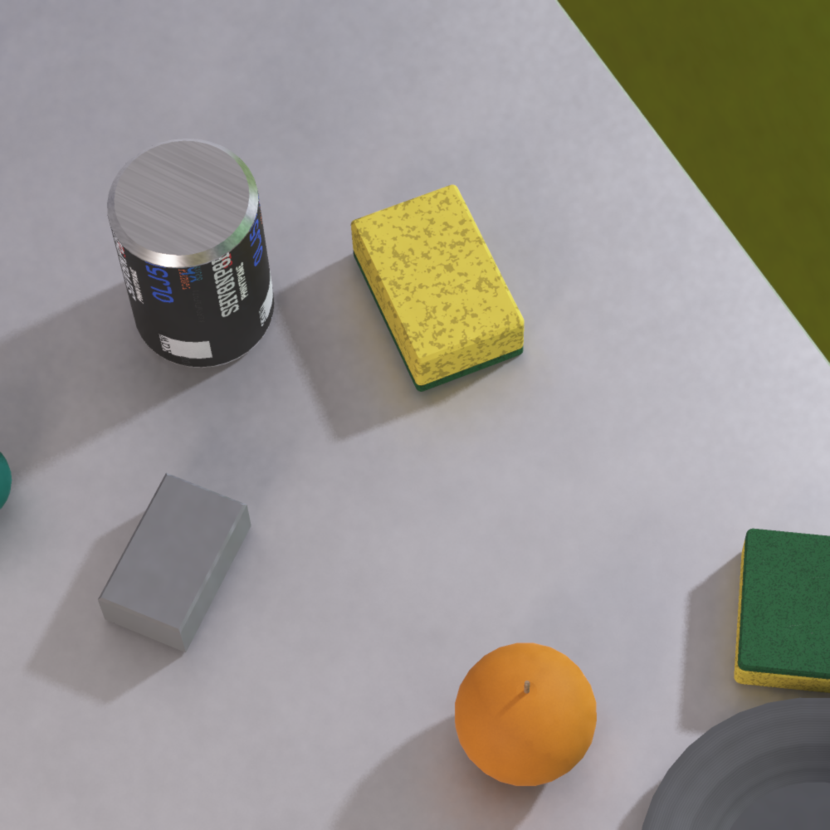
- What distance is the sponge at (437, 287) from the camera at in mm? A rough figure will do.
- 1217 millimeters.
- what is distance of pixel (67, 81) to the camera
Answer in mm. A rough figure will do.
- 1322 millimeters.
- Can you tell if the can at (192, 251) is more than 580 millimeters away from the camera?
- Yes.
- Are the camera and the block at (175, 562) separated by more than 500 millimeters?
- Yes.
